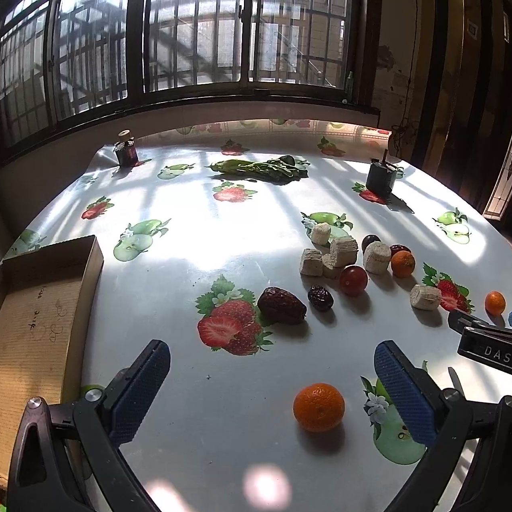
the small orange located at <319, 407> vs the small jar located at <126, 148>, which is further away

The farther one is the small jar.

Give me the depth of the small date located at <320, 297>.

I'd say 22.6 centimetres.

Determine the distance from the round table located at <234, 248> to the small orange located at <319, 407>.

Somewhere around 20.6 centimetres.

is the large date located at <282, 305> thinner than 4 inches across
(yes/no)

yes

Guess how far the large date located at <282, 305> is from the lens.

It's roughly 21.1 centimetres from the lens.

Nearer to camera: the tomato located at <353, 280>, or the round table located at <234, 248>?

It's the tomato.

